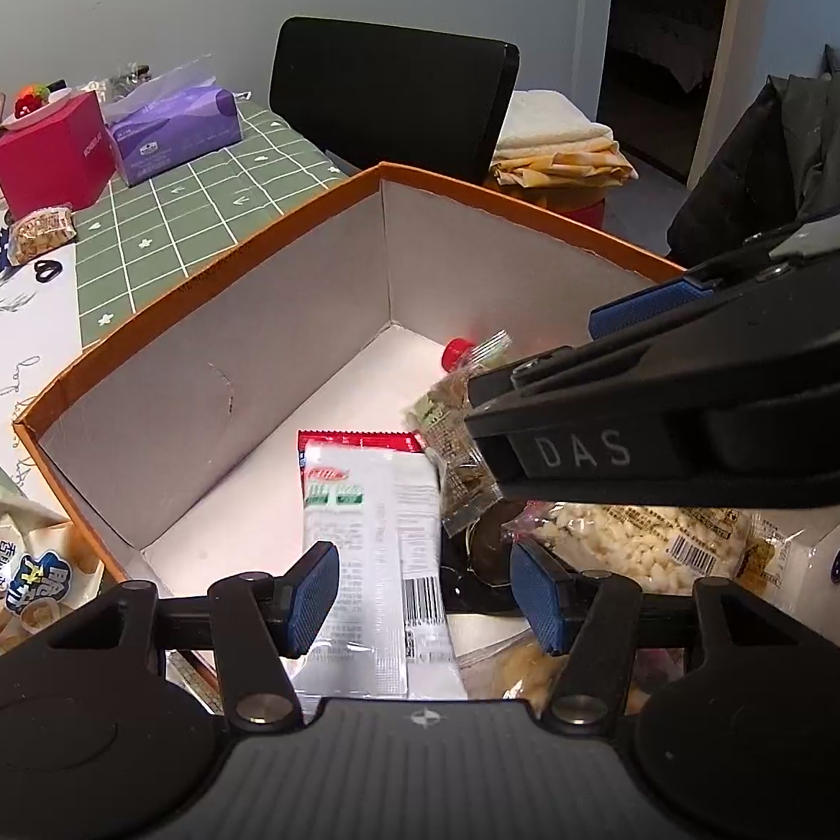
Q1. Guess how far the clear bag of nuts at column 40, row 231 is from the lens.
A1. 16.3 in

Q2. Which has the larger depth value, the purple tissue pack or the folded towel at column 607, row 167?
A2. the folded towel

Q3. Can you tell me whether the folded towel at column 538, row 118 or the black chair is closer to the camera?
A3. the black chair

